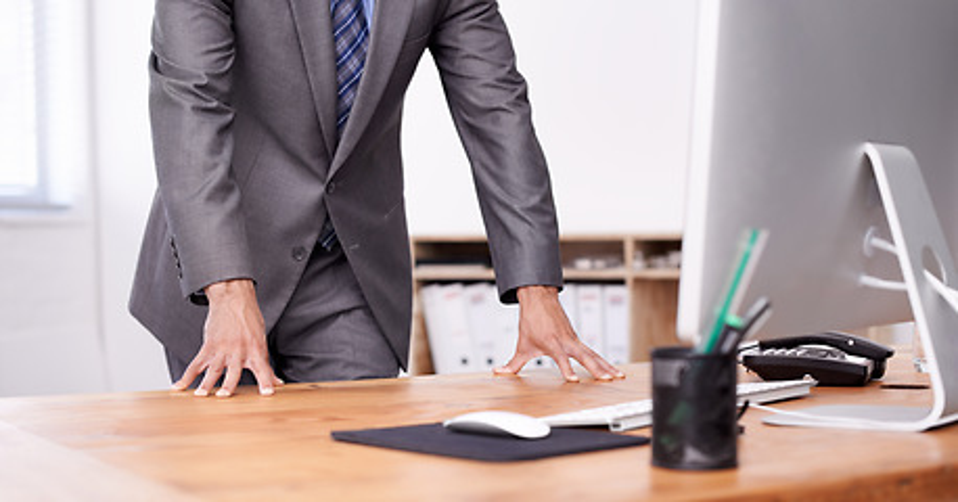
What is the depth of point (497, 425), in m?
0.949
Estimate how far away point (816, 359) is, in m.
1.476
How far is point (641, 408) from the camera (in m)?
1.026
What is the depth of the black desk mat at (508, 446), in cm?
92.5
